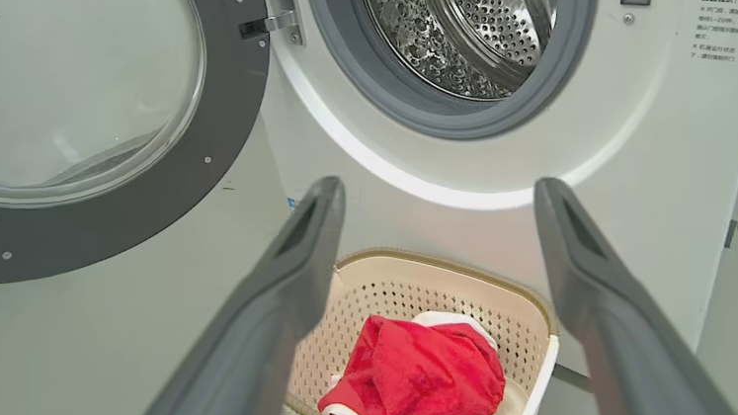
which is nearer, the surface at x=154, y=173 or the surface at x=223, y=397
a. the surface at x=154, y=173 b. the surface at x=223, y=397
b

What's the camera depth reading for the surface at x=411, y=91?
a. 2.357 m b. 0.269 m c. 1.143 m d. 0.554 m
d

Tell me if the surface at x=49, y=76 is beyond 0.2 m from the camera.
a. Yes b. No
a

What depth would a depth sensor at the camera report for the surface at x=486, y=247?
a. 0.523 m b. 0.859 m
a

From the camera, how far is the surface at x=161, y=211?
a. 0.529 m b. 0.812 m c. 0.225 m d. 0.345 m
a

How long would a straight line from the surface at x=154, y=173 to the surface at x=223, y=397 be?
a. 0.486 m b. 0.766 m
a

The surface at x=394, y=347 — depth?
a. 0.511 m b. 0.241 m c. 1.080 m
a

